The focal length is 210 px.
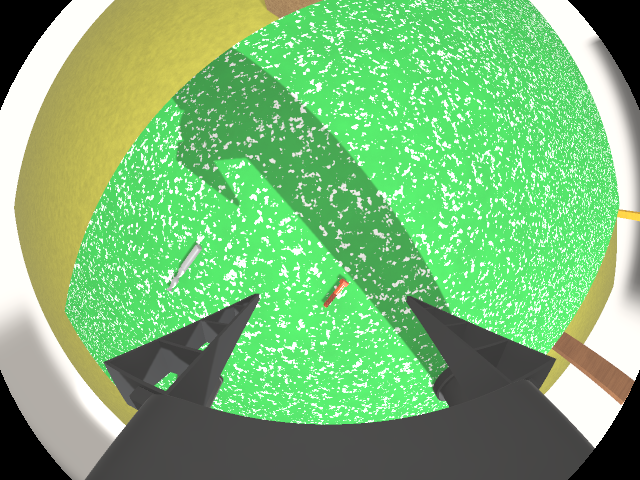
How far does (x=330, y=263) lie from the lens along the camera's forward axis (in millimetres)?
236

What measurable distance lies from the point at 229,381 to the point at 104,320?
1.009 ft

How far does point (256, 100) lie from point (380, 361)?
37.2 centimetres

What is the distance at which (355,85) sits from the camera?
0.20 metres

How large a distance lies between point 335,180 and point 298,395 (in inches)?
12.31

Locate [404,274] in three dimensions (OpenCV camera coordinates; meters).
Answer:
(0.100, 0.041, 0.238)

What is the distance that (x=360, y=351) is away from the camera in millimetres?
256

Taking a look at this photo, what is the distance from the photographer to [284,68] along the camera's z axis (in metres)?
0.20

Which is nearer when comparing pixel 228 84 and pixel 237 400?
pixel 228 84

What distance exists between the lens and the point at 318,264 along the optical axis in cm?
23.6

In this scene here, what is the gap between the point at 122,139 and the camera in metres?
0.91

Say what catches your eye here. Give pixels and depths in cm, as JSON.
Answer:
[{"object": "bolt", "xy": [336, 292], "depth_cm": 23.4}]

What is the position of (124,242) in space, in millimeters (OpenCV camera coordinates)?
(-299, 4, 233)

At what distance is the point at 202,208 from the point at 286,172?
109 mm

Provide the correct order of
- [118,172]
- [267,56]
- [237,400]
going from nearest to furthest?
[267,56] → [118,172] → [237,400]

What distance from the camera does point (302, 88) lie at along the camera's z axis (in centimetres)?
20.3

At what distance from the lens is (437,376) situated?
0.27m
